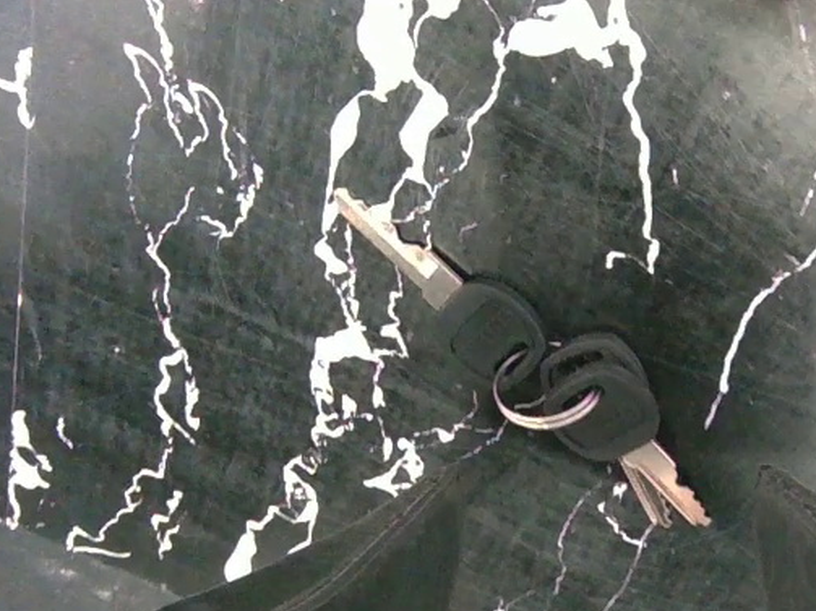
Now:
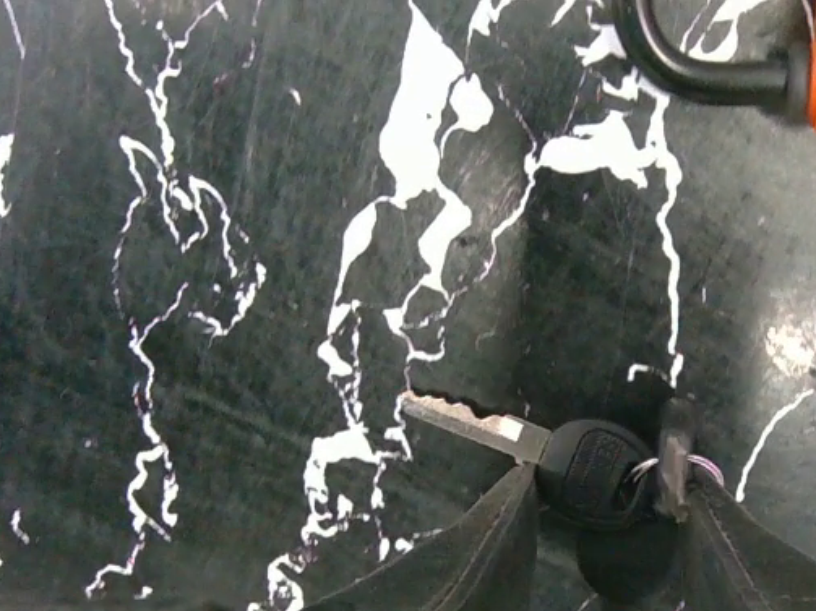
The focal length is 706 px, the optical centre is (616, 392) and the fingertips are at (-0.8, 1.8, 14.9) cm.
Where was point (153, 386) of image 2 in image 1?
[170, 291]
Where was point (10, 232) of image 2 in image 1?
[36, 144]
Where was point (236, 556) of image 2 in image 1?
[254, 459]
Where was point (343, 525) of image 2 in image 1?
[348, 426]
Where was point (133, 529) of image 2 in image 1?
[162, 433]
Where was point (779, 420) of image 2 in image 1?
[758, 306]
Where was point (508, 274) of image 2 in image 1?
[485, 164]
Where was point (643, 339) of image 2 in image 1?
[618, 225]
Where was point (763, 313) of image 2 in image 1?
[734, 193]
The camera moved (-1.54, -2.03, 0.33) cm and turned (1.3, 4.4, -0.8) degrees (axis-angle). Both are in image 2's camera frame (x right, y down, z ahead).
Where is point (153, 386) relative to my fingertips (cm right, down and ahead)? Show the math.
Same point in image 1: (170, 291)
Lens distortion: small
Corrected for the turn = (170, 291) rotated by (-1.3, -4.4, 0.8) degrees = (93, 295)
Disparity in y = 295 - 386 = -91 px
Pixels from centre = 295 - 392 = -97 px
Depth = (focal length * move down - pixels from centre * move ahead) / disparity = (706 * (-2.03) - (-97) * 0.33) / (-91) = (-1433.18 - (-32.01)) / (-91) = -1401.17 / (-91) = 15.4 cm
Right of the camera = (x - centre x) * depth / focal length = (153 - 616) * 15.4 / 706 = -10.1 cm
Down from the camera = (y - centre y) * depth / focal length = (386 - 392) * 15.4 / 706 = -0.1 cm
Offset = (right, down, depth) - fingertips = (-10.1, -0.1, 15.4) - (-0.8, 1.8, 14.9) = (-9.3, -1.9, 0.5) cm
Between the fingers? no
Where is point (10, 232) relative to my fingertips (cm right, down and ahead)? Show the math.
Same point in image 1: (36, 144)
Lens distortion: small
Corrected for the turn = (36, 144) rotated by (-1.3, -4.4, 0.8) degrees = (-52, 136)
Disparity in y = 136 - 232 = -96 px
Pixels from centre = 136 - 392 = -256 px
Depth = (focal length * move down - pixels from centre * move ahead) / disparity = (706 * (-2.03) - (-256) * 0.33) / (-96) = (-1433.18 - (-84.48)) / (-96) = -1348.7 / (-96) = 14.0 cm
Right of the camera ≈ -12.2 cm
Down from the camera ≈ -3.3 cm
Offset = (right, down, depth) - fingertips = (-12.2, -3.3, 14.0) - (-0.8, 1.8, 14.9) = (-11.4, -5.1, -0.9) cm
Between the fingers? no
